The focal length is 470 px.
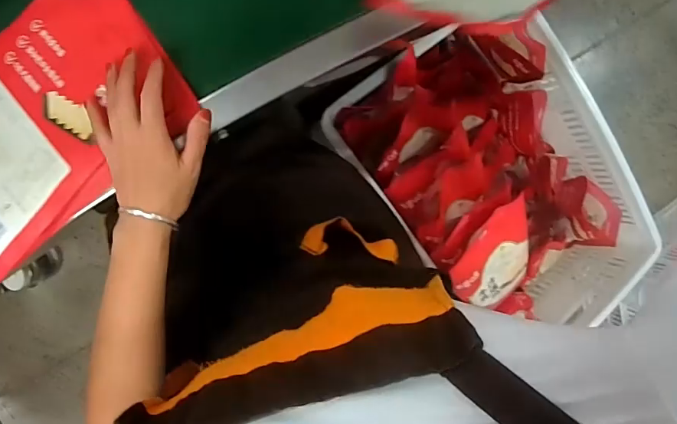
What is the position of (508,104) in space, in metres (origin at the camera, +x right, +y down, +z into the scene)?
(0.366, -0.227, 0.948)

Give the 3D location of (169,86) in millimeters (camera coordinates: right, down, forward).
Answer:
(-171, -126, 444)

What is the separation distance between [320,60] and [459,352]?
1.217 ft

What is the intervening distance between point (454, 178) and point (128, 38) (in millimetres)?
541

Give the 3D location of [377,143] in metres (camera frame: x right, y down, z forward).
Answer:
(0.065, -0.114, 0.781)

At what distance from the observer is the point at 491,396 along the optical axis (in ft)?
0.66

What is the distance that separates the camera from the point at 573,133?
91.6 cm

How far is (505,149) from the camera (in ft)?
3.41

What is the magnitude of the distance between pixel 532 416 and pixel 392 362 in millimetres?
80

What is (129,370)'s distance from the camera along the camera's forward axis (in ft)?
1.19

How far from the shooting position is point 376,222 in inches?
21.71

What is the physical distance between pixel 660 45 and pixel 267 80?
1491 mm

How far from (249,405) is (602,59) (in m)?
1.46

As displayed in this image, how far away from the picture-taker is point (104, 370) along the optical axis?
0.36 meters

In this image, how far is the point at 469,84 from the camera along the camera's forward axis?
93.4 cm

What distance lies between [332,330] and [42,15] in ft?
1.49

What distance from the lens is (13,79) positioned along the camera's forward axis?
41.9 centimetres

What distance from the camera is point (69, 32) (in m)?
0.42
